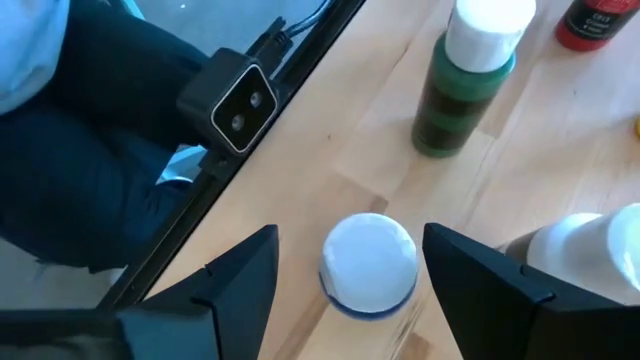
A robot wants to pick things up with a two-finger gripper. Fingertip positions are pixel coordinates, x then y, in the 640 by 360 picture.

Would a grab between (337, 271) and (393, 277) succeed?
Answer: No

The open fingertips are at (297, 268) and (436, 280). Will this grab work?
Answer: Yes

